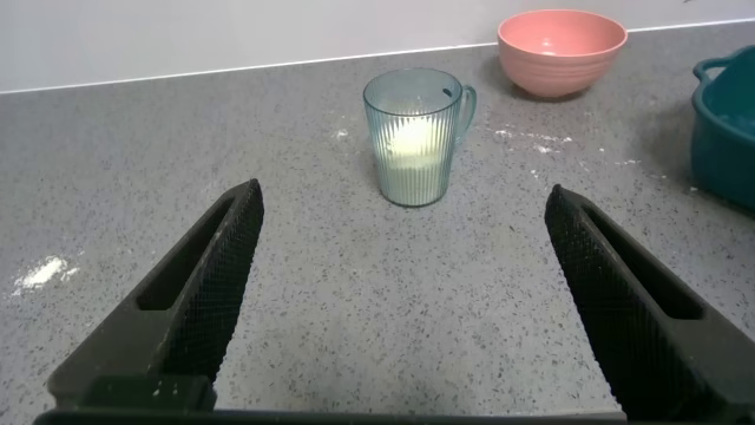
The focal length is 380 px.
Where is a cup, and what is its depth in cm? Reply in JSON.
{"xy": [412, 135], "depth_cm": 30.9}
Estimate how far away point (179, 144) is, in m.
0.495
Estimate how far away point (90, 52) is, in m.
0.628
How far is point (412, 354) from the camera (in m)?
0.272
